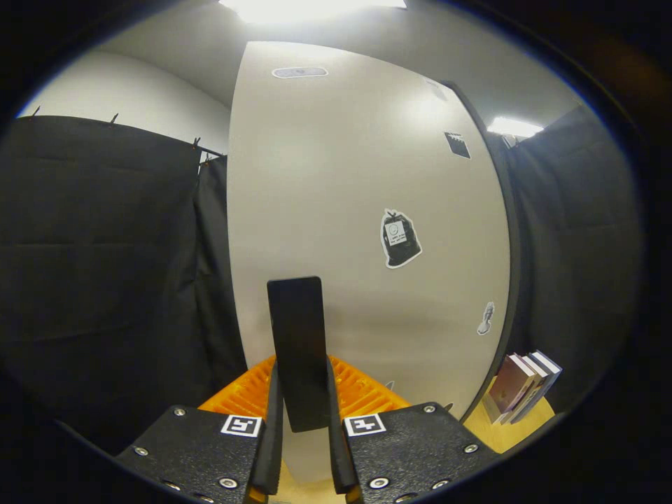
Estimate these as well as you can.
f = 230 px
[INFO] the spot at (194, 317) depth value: 94.3 centimeters.
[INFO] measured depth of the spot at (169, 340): 75.1 centimeters.
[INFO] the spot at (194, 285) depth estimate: 99.7 centimeters.
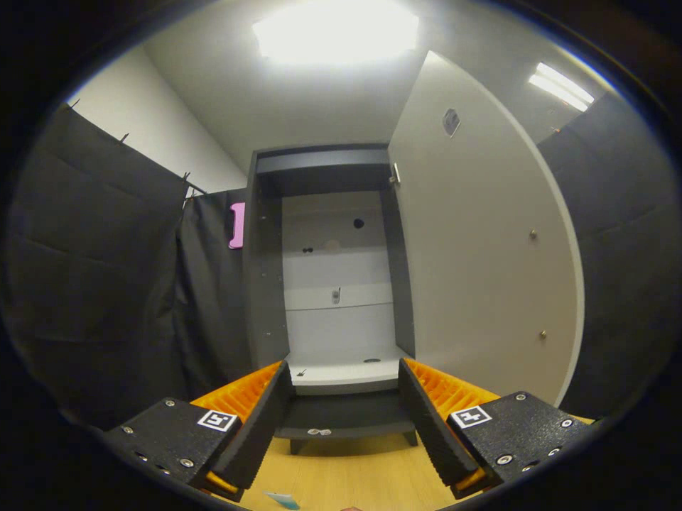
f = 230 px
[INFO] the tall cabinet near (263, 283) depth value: 53.9 centimeters.
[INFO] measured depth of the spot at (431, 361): 38.9 centimeters.
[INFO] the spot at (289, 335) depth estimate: 70.0 centimeters.
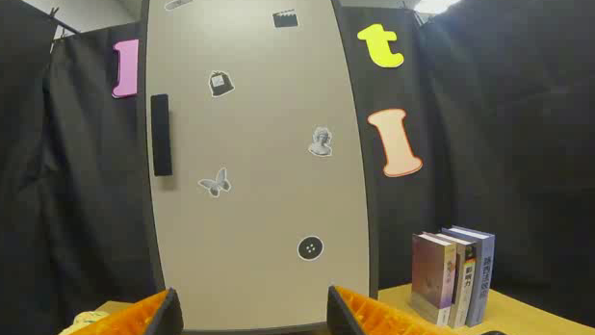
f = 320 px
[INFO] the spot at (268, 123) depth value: 47.4 centimeters.
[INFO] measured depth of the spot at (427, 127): 124.8 centimeters.
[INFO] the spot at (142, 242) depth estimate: 111.7 centimeters.
